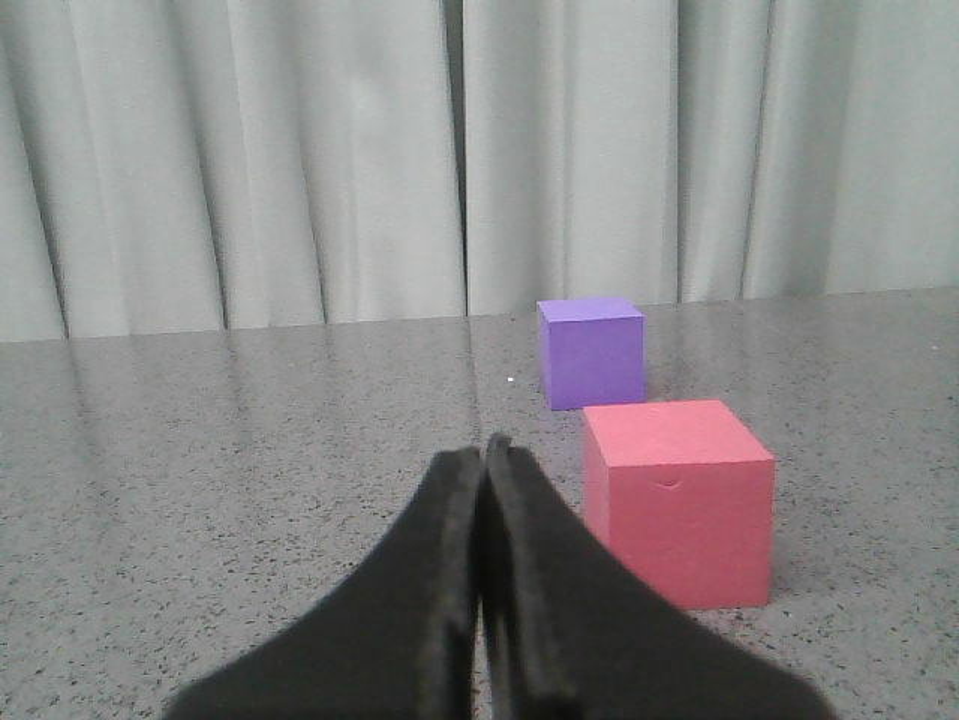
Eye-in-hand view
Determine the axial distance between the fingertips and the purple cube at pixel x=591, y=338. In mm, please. Approximately 336 mm.
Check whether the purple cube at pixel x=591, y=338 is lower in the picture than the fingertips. No.
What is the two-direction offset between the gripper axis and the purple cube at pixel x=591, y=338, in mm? To line the gripper up with the purple cube at pixel x=591, y=338 in its own frame, it should move 75 mm to the right and 96 mm down.
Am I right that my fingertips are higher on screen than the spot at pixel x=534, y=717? Yes.
